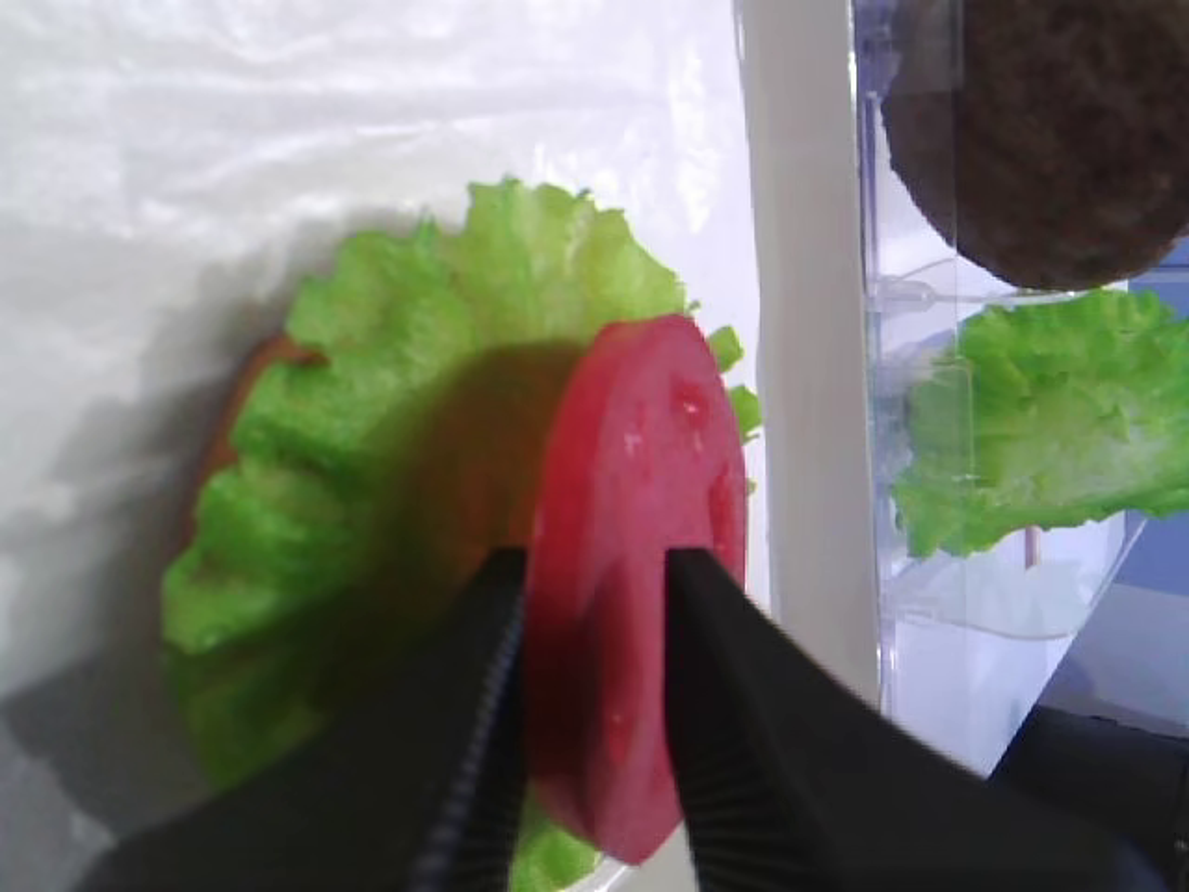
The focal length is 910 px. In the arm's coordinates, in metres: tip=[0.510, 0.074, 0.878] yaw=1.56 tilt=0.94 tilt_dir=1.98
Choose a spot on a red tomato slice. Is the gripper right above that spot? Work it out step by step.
Red tomato slice: pixel (641, 478)
Spot straight below the gripper: (604, 613)
Gap right in the image ≈ 0.005 m
Gap up in the image ≈ 0.017 m
Image right, in the arm's axes = (cos(yaw), sin(yaw)) = (cos(1.56), sin(1.56)) = (0.011, 1.000)
Image up, in the arm's axes = (-sin(yaw), cos(yaw)) = (-1.000, 0.011)
Move = gap right · image right + gap up · image up = 0.005 · (0.011, 1.000) + 0.017 · (-1.000, 0.011) = (-0.017, 0.005) m
New position = tip + move = (0.510, 0.074) + (-0.017, 0.005) = (0.493, 0.079) m
Length of the move = √((-0.017)² + 0.005²) = 0.018 m
Lined up (within 0.02 m)? 0.018 < 0.02, so yes
